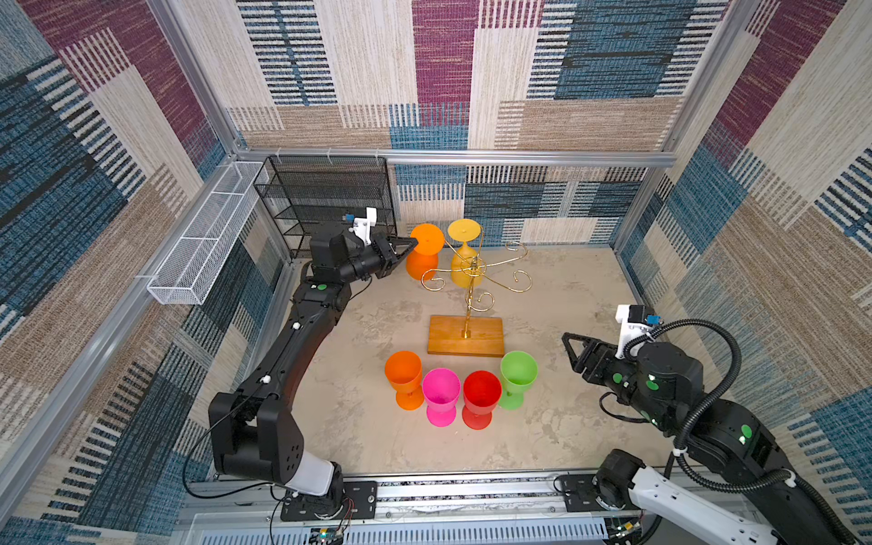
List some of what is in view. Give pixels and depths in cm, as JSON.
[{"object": "pink plastic wine glass", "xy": [442, 386], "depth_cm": 81.7}, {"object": "red plastic wine glass", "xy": [482, 389], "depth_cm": 78.0}, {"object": "white wire mesh basket", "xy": [186, 276], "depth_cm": 71.3}]
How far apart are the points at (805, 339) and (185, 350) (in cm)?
124.0
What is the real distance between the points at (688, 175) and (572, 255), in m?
0.410
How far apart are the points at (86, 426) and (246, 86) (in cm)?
76.2
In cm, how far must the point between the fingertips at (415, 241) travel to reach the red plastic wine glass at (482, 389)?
36.4
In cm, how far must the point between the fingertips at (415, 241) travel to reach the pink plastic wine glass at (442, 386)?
34.7
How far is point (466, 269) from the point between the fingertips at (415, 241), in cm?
12.5
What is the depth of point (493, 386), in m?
0.760
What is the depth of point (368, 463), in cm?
80.2
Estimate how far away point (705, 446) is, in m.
0.423
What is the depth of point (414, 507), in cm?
74.7
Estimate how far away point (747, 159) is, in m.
0.735
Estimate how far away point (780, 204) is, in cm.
66.6
